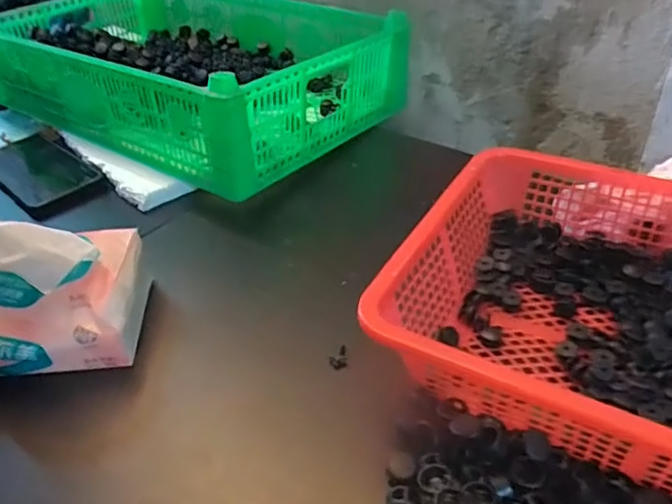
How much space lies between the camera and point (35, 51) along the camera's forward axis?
2.008 feet

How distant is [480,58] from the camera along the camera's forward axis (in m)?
0.669

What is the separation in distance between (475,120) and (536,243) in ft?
0.984

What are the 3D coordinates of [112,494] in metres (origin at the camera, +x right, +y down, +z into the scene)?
(-0.128, 0.139, 0.332)

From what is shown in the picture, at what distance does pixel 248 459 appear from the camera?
0.334 meters

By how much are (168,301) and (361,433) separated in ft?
0.641

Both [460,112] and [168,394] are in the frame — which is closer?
[168,394]

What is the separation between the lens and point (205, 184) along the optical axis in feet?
1.821

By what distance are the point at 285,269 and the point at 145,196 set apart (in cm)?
16.5

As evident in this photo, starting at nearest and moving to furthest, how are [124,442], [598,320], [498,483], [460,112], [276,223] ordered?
[498,483]
[124,442]
[598,320]
[276,223]
[460,112]

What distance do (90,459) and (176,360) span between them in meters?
0.080

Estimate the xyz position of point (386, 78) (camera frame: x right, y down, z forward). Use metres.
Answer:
(0.057, -0.197, 0.656)

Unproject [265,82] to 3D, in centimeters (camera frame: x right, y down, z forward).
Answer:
(-6.1, -14.7, 50.0)

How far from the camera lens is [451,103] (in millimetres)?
715

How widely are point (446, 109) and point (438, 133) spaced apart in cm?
3.4

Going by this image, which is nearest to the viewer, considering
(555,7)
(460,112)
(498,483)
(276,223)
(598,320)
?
(498,483)

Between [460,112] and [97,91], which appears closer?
[97,91]

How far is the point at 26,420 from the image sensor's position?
38.6cm

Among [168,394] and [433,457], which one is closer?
[433,457]

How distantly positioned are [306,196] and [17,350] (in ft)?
0.936

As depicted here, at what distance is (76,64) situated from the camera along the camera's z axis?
59.2 cm

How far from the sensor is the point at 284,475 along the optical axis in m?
0.327

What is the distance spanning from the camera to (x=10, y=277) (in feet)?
1.204
